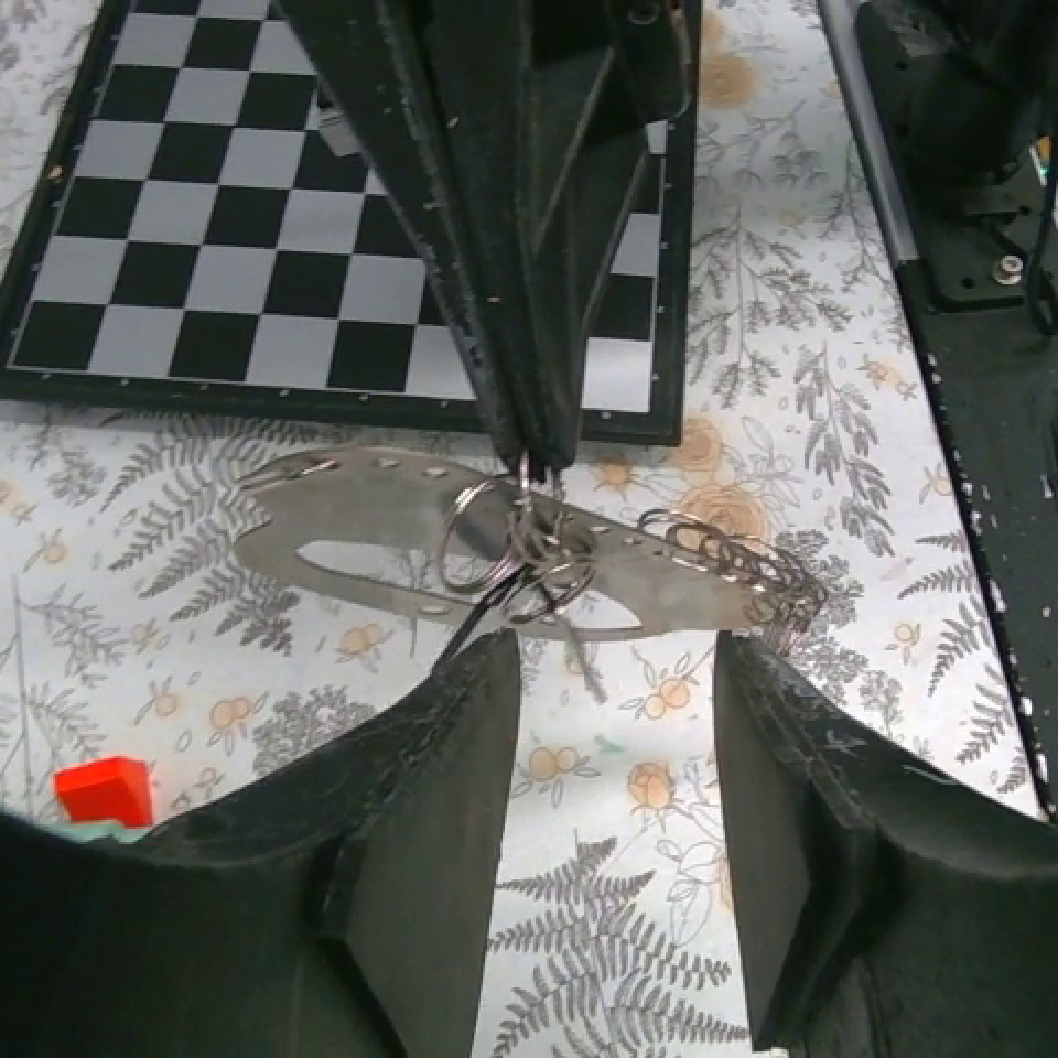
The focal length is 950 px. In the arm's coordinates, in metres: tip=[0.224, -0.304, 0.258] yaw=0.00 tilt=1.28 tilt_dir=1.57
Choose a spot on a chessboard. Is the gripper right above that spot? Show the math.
Chessboard: at (217, 281)
Where the gripper would land: (611, 832)
Offset right in the image ≈ -0.185 m
Offset up in the image ≈ 0.240 m
Image right, in the arm's axes = (cos(yaw), sin(yaw)) = (cos(0.00), sin(0.00)) = (1.000, 0.000)
Image up, in the arm's axes = (-sin(yaw), cos(yaw)) = (0.000, 1.000)
Move = offset right · image right + offset up · image up = -0.185 · (1.000, 0.000) + 0.240 · (0.000, 1.000) = (-0.185, 0.240) m
Goal = tip + move = (0.224, -0.304) + (-0.185, 0.240) = (0.039, -0.064) m
Length of the move = √((-0.185)² + 0.240²) = 0.303 m
Lined up (within 0.02 m)? 0.303 ≥ 0.02, so no
